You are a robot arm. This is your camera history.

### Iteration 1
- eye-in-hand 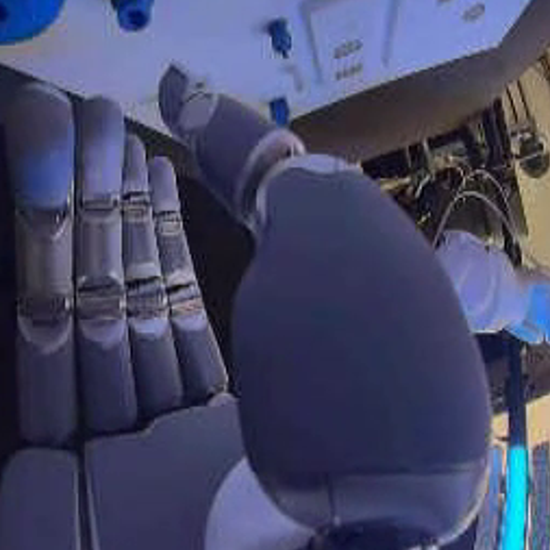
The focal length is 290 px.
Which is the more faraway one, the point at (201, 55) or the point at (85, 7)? the point at (201, 55)
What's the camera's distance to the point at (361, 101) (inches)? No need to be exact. around 13 in
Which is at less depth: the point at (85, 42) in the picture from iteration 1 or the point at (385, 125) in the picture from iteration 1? the point at (85, 42) in the picture from iteration 1

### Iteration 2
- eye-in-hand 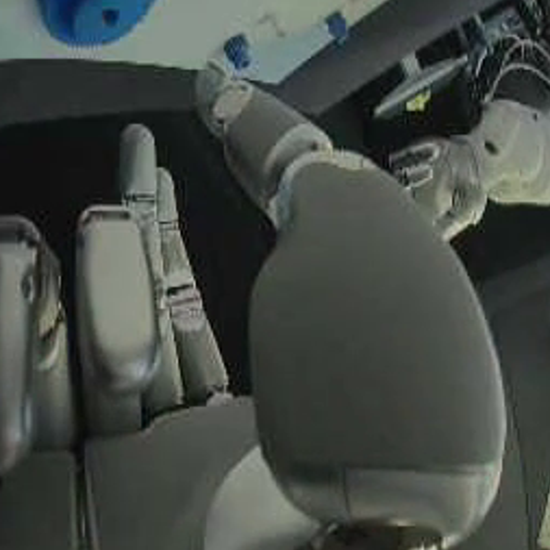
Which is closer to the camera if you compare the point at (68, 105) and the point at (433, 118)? the point at (68, 105)
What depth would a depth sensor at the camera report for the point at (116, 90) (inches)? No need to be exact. around 8 in

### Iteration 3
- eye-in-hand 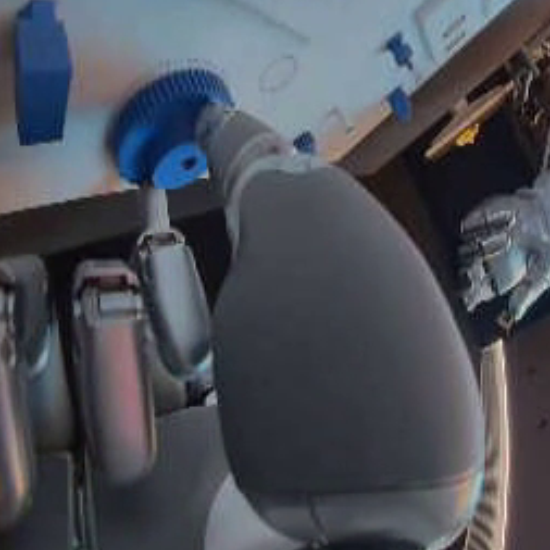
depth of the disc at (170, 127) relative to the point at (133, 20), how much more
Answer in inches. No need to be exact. around 2 in
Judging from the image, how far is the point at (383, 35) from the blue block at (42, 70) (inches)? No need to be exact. around 8 in
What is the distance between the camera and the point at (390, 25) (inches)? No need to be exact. around 6 in

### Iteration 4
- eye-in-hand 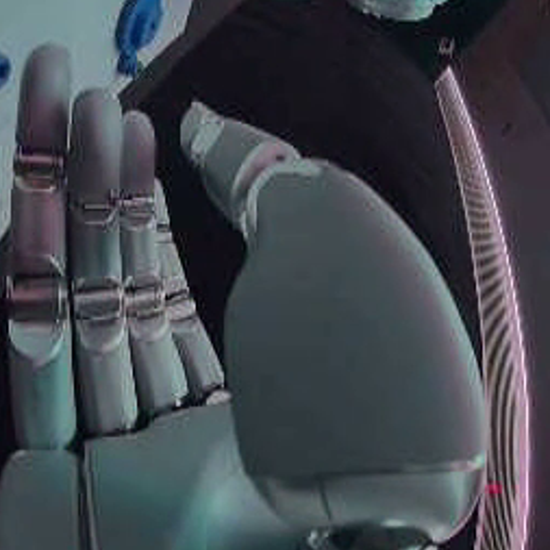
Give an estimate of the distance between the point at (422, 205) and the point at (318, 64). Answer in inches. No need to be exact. around 31 in
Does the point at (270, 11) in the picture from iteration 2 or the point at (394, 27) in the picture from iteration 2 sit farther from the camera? the point at (394, 27) in the picture from iteration 2
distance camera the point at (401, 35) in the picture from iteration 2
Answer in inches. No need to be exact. around 17 in
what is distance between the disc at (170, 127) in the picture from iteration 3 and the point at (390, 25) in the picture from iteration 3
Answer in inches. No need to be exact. around 6 in
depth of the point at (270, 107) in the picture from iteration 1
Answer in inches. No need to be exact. around 11 in
